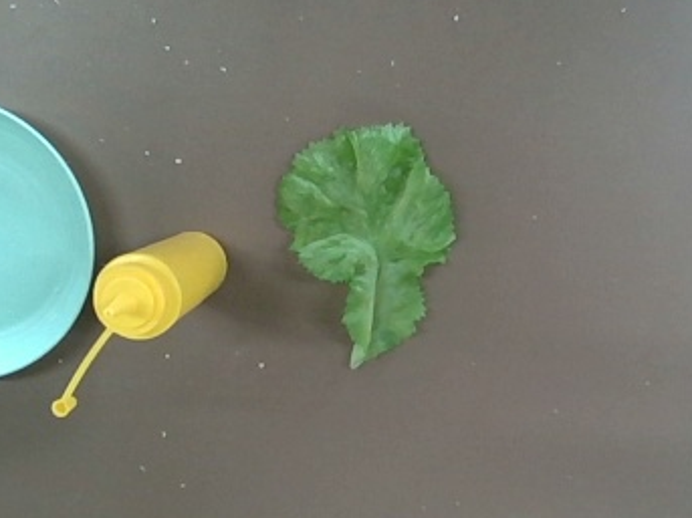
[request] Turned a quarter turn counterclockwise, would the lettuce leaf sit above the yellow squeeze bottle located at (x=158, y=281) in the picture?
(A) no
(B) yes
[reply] (B)
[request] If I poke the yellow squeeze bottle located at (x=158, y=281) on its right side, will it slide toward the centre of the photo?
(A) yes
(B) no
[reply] (B)
